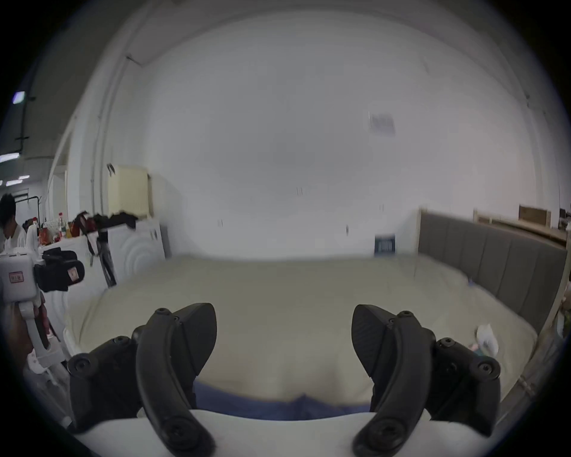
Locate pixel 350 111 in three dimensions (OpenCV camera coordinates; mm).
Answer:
(487, -877, 1027)

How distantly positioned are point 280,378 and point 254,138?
1363mm

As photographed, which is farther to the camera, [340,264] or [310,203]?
[310,203]

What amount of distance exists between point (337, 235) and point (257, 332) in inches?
35.86

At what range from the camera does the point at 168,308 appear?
566 mm

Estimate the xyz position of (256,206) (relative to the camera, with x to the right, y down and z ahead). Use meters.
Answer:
(-0.214, -0.165, 1.246)

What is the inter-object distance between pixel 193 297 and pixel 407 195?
5.066 ft

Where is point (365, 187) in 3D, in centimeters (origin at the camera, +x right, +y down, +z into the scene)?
(57.7, -30.0, 112.5)

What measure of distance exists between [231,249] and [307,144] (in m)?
1.00

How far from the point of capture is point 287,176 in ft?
3.88

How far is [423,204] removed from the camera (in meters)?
1.07

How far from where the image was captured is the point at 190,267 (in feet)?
3.37

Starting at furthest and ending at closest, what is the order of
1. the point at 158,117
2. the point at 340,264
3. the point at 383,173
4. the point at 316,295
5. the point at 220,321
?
1. the point at 158,117
2. the point at 383,173
3. the point at 340,264
4. the point at 316,295
5. the point at 220,321

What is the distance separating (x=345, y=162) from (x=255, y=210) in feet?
2.46

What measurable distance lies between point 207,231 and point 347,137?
1330 mm

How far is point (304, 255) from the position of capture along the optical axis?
4.133 feet

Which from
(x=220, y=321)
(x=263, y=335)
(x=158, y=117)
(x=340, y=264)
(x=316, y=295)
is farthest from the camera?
(x=158, y=117)

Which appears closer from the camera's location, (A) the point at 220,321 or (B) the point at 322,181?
(A) the point at 220,321

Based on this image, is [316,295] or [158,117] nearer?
[316,295]

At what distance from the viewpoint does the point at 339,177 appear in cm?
113.7

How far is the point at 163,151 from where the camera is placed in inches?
49.84

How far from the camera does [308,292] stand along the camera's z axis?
2.382ft

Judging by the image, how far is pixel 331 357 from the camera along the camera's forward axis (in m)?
0.37
